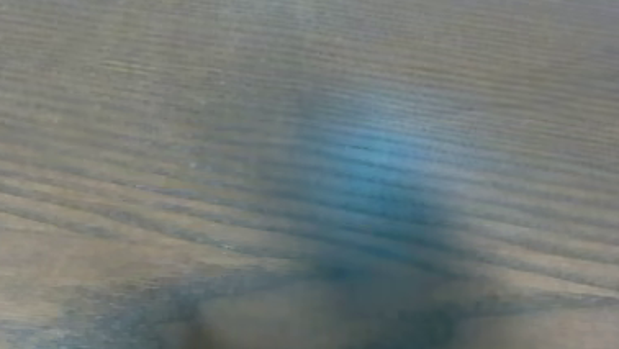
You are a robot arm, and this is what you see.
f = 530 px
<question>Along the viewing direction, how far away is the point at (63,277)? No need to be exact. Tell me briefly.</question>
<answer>183 mm, roughly.</answer>
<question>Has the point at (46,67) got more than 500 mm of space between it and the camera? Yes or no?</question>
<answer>No.</answer>
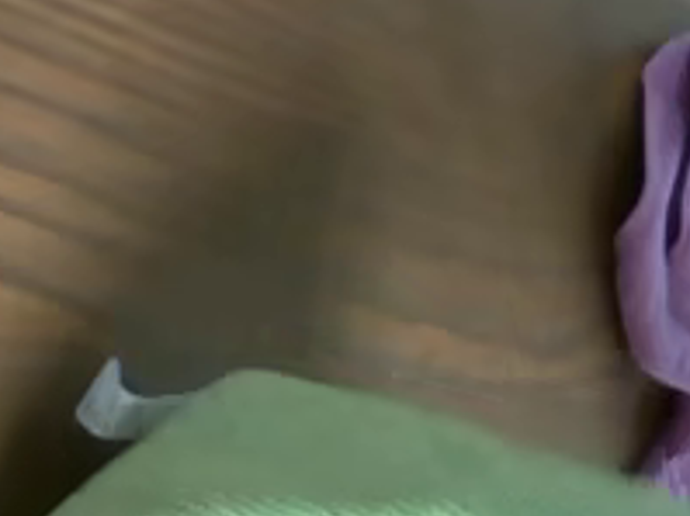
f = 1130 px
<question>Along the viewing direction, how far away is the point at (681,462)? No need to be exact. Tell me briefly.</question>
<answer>573 mm, roughly.</answer>
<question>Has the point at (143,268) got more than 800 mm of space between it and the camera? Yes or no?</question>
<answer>No.</answer>
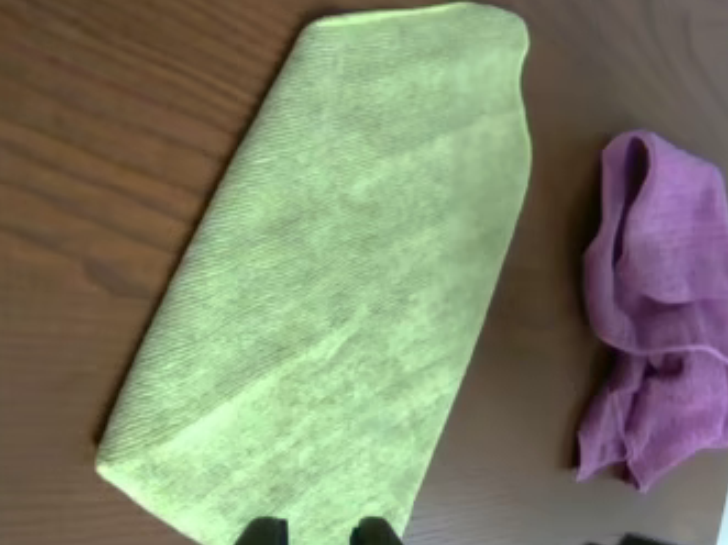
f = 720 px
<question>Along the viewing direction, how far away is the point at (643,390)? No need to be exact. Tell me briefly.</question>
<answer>595 mm, roughly.</answer>
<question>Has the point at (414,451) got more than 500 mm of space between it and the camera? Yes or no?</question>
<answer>No.</answer>
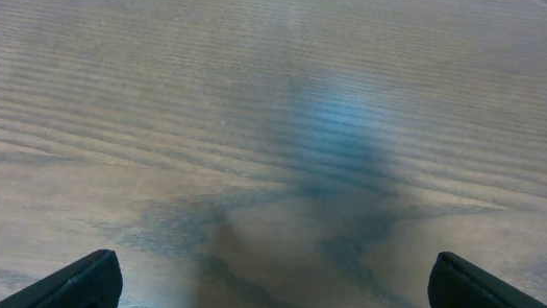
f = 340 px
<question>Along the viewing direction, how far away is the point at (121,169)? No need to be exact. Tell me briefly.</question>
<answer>196 mm, roughly.</answer>
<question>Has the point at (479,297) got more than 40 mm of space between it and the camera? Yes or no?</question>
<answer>Yes.</answer>
